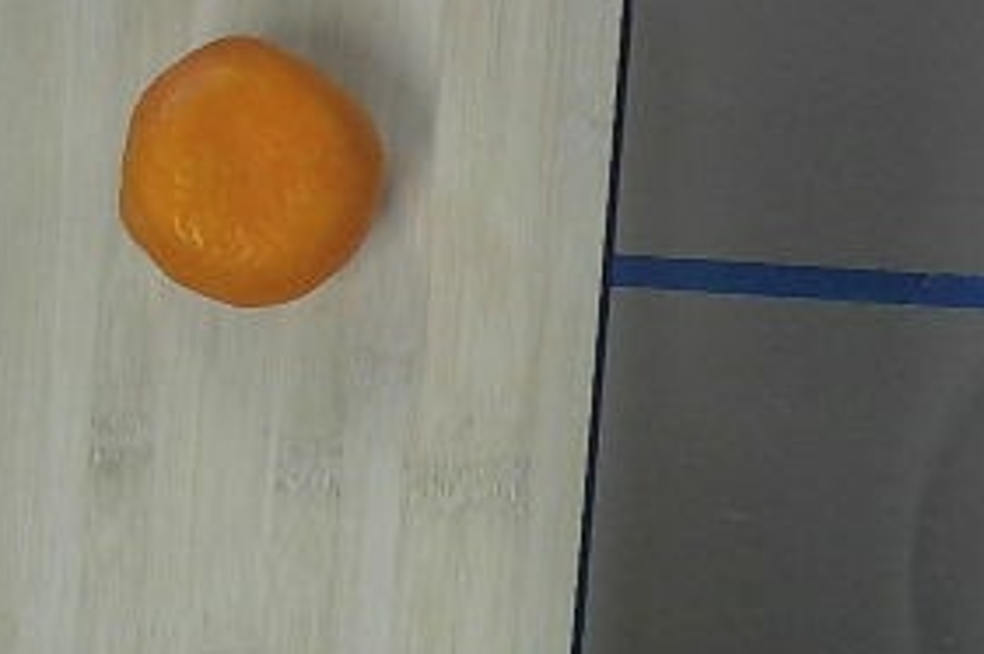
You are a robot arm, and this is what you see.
### For a two-finger grasp, how wide is the orange? Answer in centimetres.
7.0

